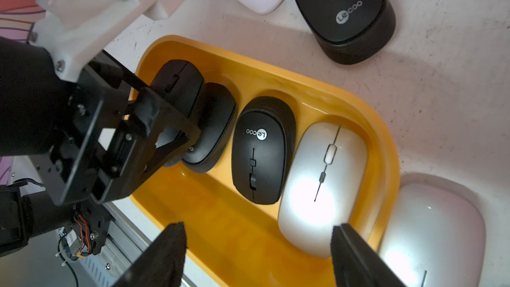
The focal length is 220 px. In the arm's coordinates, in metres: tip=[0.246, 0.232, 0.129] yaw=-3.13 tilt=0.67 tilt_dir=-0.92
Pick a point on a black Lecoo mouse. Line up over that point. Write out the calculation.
Black Lecoo mouse: pixel (258, 151)
Going straight down, the gripper lands at: (313, 185)
Offset right in the picture ≈ -0.050 m
Offset up in the picture ≈ 0.025 m
Picture right, in the arm's axes = (cos(yaw), sin(yaw)) = (cos(-3.13), sin(-3.13)) = (-1.000, -0.012)
Picture up, in the arm's axes = (-sin(yaw), cos(yaw)) = (0.012, -1.000)
Move = offset right × picture right + offset up × picture up = -0.050 × (-1.000, -0.012) + 0.025 × (0.012, -1.000) = (0.050, -0.024) m
Target = tip + move = (0.246, 0.232) + (0.050, -0.024) = (0.296, 0.208) m
Distance to move = √(0.050² + (-0.024)²) = 0.055 m
Lined up before the move (within 0.02 m)? 0.055 ≥ 0.02, so no
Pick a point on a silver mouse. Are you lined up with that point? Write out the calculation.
Silver mouse: pixel (325, 189)
Going straight down, the gripper lands at: (313, 185)
Offset right in the picture ≈ 0.009 m
Offset up in the picture ≈ -0.002 m
Picture right, in the arm's axes = (cos(yaw), sin(yaw)) = (cos(-3.13), sin(-3.13)) = (-1.000, -0.012)
Picture up, in the arm's axes = (-sin(yaw), cos(yaw)) = (0.012, -1.000)
Move = offset right × picture right + offset up × picture up = 0.009 × (-1.000, -0.012) + (-0.002) × (0.012, -1.000) = (-0.009, 0.002) m
Target = tip + move = (0.246, 0.232) + (-0.009, 0.002) = (0.237, 0.234) m
Distance to move = √((-0.009)² + 0.002²) = 0.009 m
Lined up (within 0.02 m)? 0.009 < 0.02, so yes
